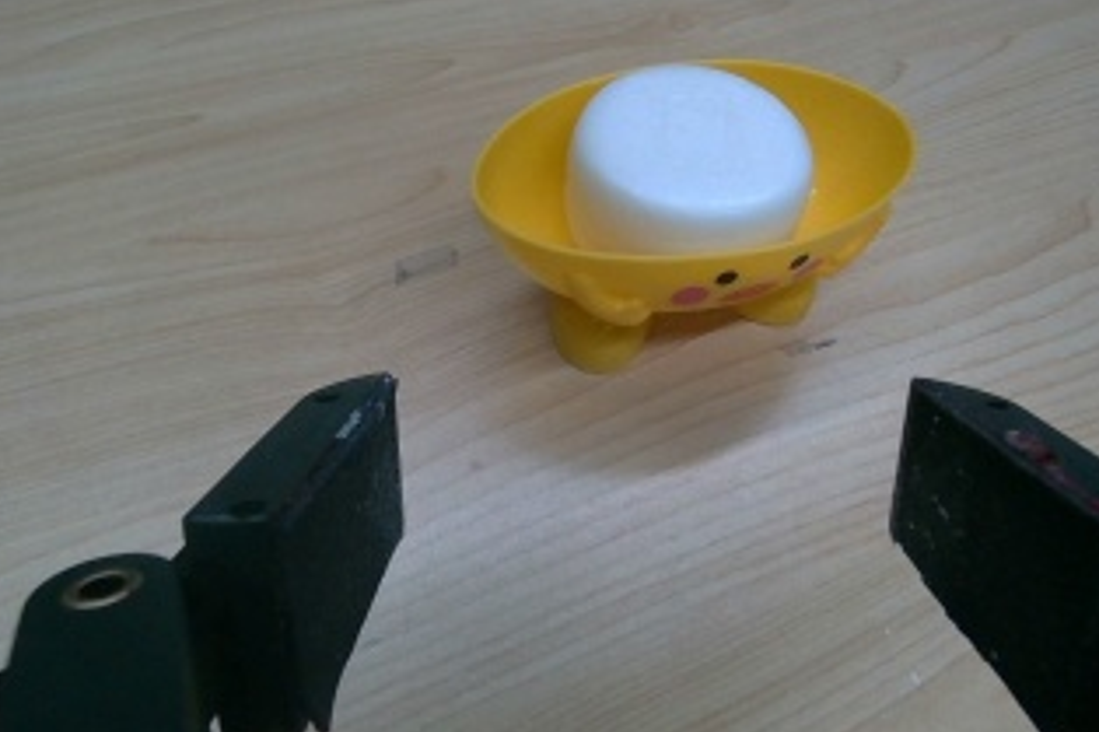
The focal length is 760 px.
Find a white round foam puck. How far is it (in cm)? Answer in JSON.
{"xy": [687, 152], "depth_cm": 19.3}
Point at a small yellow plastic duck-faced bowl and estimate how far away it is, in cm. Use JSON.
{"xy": [666, 281], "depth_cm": 18.8}
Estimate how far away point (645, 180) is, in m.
0.187
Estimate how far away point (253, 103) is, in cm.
28.6
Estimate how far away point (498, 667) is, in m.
0.182
